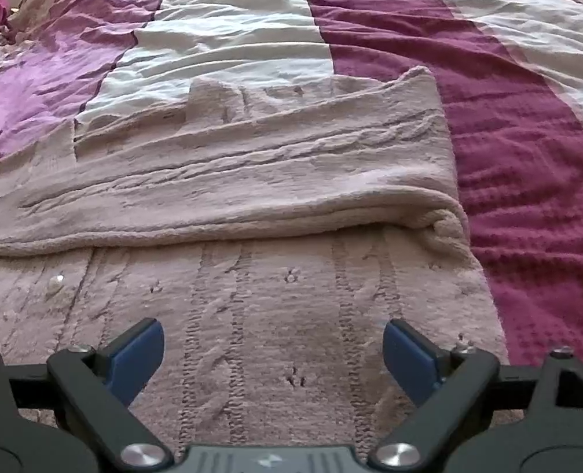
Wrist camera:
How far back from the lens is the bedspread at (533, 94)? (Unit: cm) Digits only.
29.7
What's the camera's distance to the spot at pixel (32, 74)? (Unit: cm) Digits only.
64.6
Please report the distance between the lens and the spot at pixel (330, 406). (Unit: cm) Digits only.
16.0
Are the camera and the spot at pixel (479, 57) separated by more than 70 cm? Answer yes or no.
No
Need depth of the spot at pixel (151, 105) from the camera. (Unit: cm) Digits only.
38.1
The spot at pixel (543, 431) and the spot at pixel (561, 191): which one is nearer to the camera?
spot at pixel (543, 431)
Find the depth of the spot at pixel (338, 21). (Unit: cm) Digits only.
49.2
